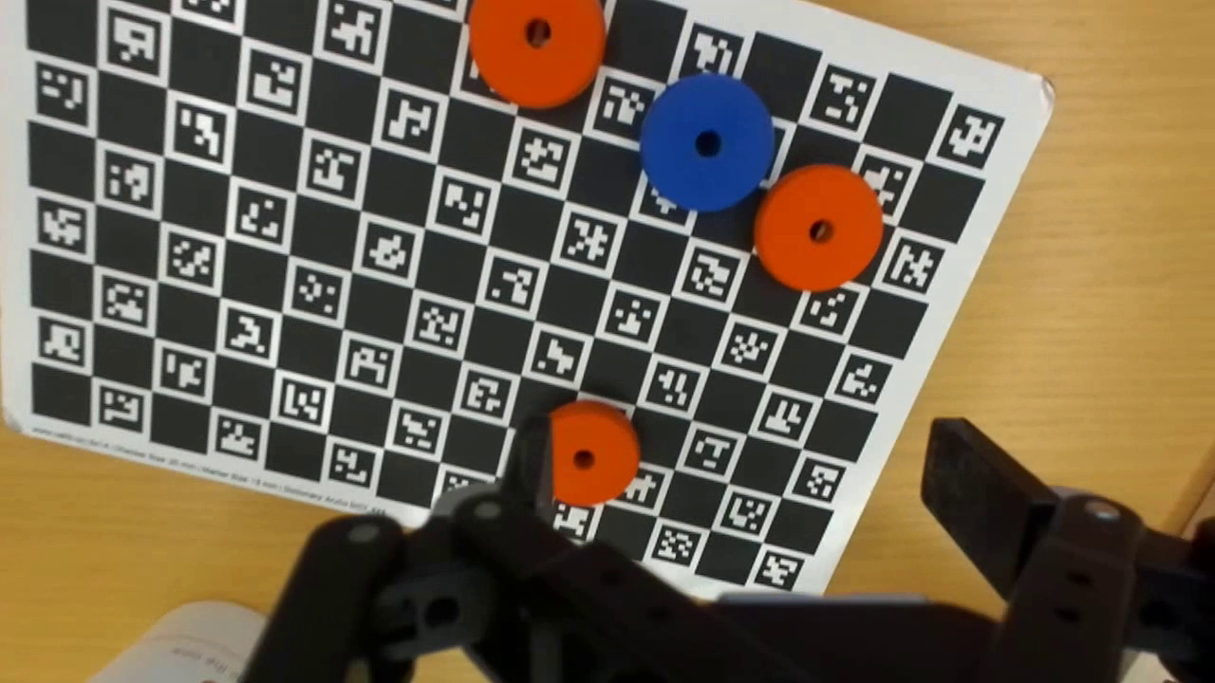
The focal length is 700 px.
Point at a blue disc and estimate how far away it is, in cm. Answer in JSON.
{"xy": [702, 109], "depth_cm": 19.3}
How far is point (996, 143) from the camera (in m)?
0.203
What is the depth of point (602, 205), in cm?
21.2
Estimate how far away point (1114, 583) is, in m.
0.091
